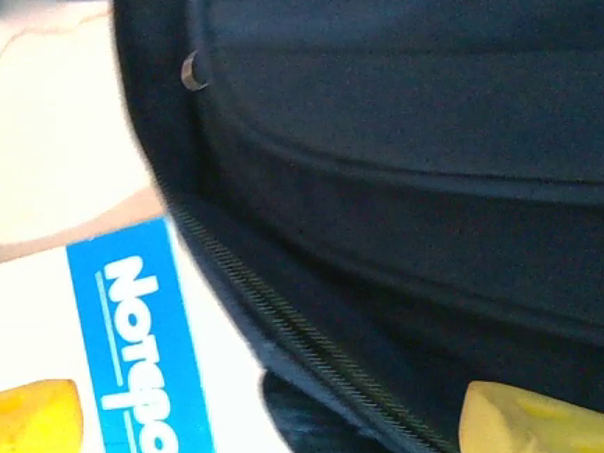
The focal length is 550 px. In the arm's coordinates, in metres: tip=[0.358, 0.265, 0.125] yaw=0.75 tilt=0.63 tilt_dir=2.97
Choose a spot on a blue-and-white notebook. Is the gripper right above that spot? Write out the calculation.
Blue-and-white notebook: at (135, 378)
Spot straight below the gripper: (344, 353)
Offset right in the picture ≈ -0.113 m
Offset up in the picture ≈ -0.035 m
Picture right, in the arm's axes = (cos(yaw), sin(yaw)) = (cos(0.75), sin(0.75)) = (0.732, 0.682)
Picture up, in the arm's axes = (-sin(yaw), cos(yaw)) = (-0.682, 0.732)
Move = offset right × picture right + offset up × picture up = -0.113 × (0.732, 0.682) + (-0.035) × (-0.682, 0.732) = (-0.059, -0.103) m
New position = tip + move = (0.358, 0.265) + (-0.059, -0.103) = (0.299, 0.162) m
Length of the move = √((-0.059)² + (-0.103)²) = 0.119 m
Lined up (within 0.02 m)? 0.119 ≥ 0.02, so no
